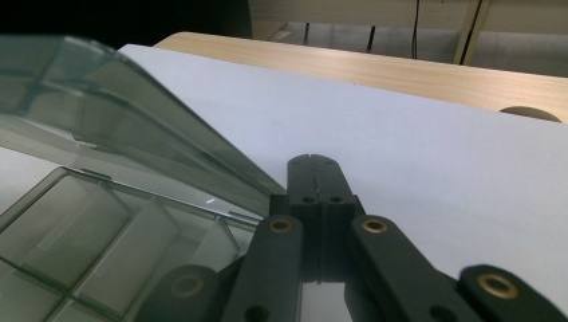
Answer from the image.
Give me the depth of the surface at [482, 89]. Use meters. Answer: 0.294 meters.
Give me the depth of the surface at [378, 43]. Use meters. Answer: 1.603 meters.
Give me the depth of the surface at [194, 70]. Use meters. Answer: 0.376 meters.
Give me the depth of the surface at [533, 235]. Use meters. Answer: 0.168 meters.
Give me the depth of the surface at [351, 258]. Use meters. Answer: 0.073 meters.
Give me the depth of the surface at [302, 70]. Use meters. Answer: 0.376 meters.
